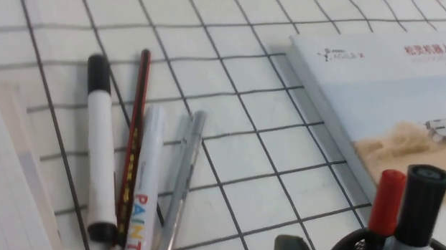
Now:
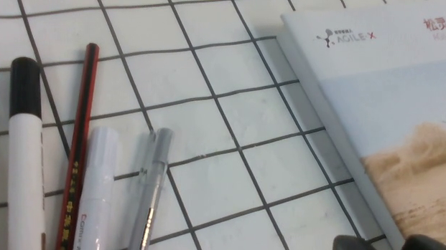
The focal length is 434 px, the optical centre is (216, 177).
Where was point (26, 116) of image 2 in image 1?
[101, 93]
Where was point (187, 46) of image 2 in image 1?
[216, 56]
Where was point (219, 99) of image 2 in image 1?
[241, 95]
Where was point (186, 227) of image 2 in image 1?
[216, 182]
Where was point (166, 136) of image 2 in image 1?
[202, 116]
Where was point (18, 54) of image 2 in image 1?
[93, 52]
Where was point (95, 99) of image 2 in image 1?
[148, 88]
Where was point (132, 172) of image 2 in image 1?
[175, 141]
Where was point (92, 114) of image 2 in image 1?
[146, 98]
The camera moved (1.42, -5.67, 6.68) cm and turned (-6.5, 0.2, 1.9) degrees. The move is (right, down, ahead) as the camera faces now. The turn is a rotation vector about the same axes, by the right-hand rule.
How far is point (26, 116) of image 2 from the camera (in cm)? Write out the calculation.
Match in image 1: (101, 93)
Lens distortion: small
With the camera's turn undone = (101, 93) rotated by (6.5, -0.2, -1.9) degrees = (92, 45)
Parallax in y = 45 - 116 = -71 px
Pixels from centre = 45 - 177 = -132 px
Depth = (focal length × move down - pixels from centre × move ahead) / parallax = (434 × (-5.67) - (-132) × 6.68) / (-71) = (-2460.78 - (-881.76)) / (-71) = -1579.02 / (-71) = 22.2 cm
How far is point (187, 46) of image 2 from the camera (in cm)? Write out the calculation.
Match in image 1: (216, 56)
Lens distortion: small
With the camera's turn undone = (216, 56) rotated by (6.5, -0.2, -1.9) degrees = (209, 1)
Parallax in y = 1 - 46 = -45 px
Pixels from centre = 1 - 177 = -176 px
Depth = (focal length × move down - pixels from centre × move ahead) / parallax = (434 × (-5.67) - (-176) × 6.68) / (-45) = (-2460.78 - (-1175.68)) / (-45) = -1285.1 / (-45) = 28.6 cm
